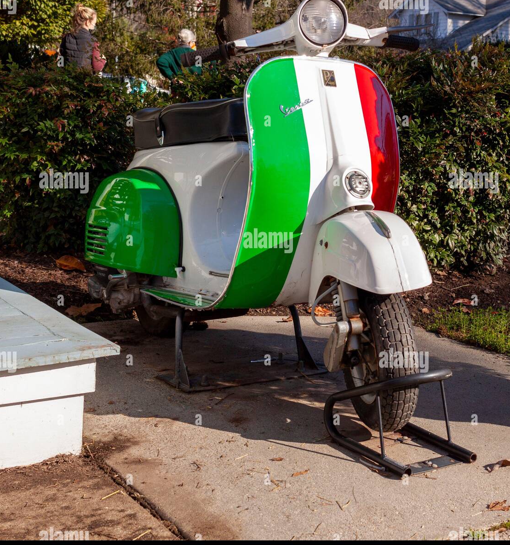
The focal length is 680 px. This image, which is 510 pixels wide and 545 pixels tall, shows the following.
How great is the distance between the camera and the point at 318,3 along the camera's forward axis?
3113 millimetres

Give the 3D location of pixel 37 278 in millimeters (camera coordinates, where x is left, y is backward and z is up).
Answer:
(1714, -5372, -48)

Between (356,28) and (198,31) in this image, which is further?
(198,31)

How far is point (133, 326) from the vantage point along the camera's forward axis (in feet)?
15.6

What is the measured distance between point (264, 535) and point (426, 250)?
3.73 meters

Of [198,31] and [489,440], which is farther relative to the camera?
[198,31]

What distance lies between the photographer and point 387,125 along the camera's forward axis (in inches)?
132

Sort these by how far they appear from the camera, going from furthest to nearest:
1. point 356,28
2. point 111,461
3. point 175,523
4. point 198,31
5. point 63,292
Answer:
1. point 198,31
2. point 63,292
3. point 356,28
4. point 111,461
5. point 175,523

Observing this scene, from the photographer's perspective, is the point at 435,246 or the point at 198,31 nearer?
the point at 435,246

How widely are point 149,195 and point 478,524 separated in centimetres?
236

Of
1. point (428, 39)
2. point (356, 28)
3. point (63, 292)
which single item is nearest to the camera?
point (356, 28)

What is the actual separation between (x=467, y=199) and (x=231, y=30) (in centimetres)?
345

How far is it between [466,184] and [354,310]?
3190 mm

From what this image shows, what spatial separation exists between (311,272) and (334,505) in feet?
3.73

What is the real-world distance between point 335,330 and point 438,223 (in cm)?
308

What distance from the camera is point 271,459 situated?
279 cm

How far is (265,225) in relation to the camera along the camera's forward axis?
3.10 m

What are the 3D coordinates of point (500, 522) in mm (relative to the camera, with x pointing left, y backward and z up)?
(-831, -2292, -849)

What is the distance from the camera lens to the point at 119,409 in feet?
10.9

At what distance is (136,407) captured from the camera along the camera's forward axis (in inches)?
132

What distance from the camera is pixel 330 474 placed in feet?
8.69

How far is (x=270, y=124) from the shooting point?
311 centimetres

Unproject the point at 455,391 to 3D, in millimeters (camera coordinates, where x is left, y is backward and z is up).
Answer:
(-1082, -3632, -642)
